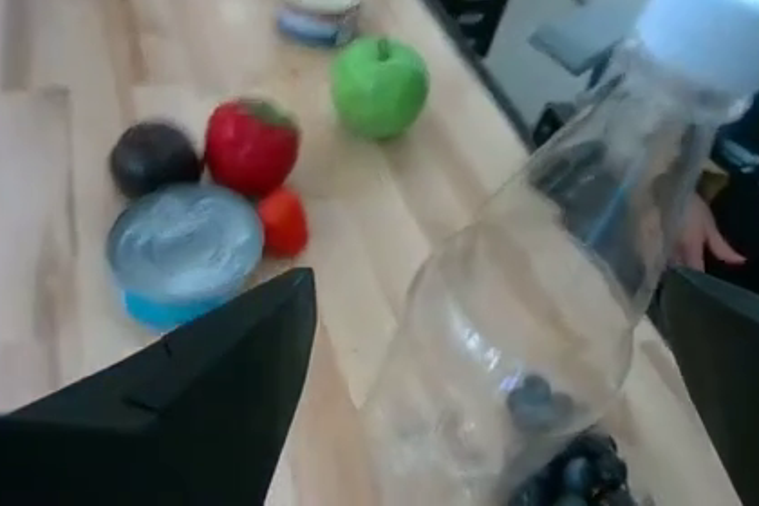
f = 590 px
1. Sideways move to line up with the white cap, please. Use cm. Return JSON. Positive means left.
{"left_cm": -5.1}
2. How far would my fingertips travel in a straight line to get to the dark round fruit near (156, 161)? Use cm. Return JSON.
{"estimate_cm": 31.1}
